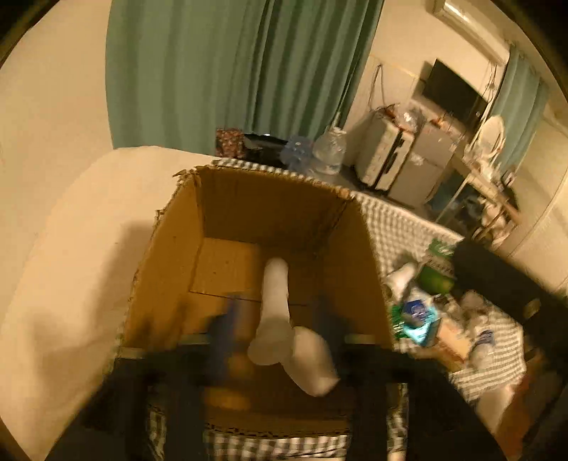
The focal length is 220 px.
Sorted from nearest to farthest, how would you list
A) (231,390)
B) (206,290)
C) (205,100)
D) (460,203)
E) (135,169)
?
(231,390), (206,290), (135,169), (205,100), (460,203)

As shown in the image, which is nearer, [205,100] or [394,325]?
[394,325]

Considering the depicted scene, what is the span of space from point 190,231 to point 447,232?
692 mm

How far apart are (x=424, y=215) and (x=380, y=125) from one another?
3.085 feet

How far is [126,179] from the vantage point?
1.410 ft

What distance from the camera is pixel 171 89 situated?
0.638 m

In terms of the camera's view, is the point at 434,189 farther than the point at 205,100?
Yes

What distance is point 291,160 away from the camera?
1541 millimetres

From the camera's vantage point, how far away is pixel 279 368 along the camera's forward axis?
0.256 metres

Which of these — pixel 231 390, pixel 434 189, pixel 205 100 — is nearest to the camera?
pixel 231 390

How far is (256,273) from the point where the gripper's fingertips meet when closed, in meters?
0.223

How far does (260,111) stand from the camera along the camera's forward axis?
1.755 m

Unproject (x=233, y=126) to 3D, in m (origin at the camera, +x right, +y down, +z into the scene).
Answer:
(-0.362, -1.007, 1.692)

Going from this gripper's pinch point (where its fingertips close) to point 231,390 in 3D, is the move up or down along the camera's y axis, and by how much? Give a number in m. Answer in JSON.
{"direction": "down", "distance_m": 0.153}

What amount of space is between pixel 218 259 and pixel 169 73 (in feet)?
2.538

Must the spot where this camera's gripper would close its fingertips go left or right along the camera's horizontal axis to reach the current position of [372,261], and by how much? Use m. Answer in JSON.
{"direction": "right", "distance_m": 0.104}

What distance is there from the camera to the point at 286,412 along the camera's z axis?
219 millimetres

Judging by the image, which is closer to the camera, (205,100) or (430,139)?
(205,100)

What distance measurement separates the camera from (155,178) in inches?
17.78

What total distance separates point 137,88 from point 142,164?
1.095ft

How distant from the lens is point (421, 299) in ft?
1.128

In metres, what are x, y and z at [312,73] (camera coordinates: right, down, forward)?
(0.314, -1.439, 1.431)

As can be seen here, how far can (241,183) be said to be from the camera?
29.1cm

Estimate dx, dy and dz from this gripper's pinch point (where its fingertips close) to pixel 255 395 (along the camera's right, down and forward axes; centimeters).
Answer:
(-2.5, 16.0, 9.8)

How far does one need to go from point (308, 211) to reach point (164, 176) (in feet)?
1.189

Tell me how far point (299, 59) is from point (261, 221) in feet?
5.980

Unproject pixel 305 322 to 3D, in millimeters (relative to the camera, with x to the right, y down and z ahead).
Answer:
(44, 117, 306)
